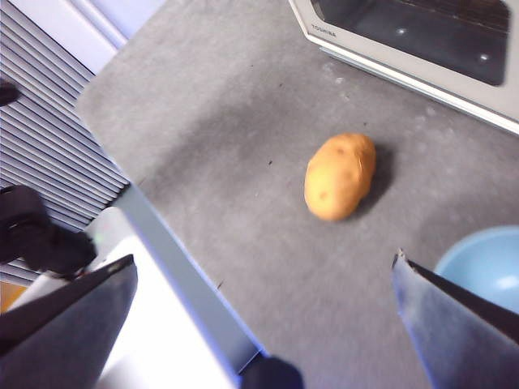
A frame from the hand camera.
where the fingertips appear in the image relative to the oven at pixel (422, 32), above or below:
below
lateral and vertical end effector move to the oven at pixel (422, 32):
right by 13.7 centimeters; up by 8.7 centimeters
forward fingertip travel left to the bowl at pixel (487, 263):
13.6 centimeters
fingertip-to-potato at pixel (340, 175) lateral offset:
right by 7.3 centimeters
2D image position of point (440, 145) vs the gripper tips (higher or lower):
higher
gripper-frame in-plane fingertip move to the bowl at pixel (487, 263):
right by 17.6 centimeters; down by 8.5 centimeters
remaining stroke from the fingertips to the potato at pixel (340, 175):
21.8 centimeters
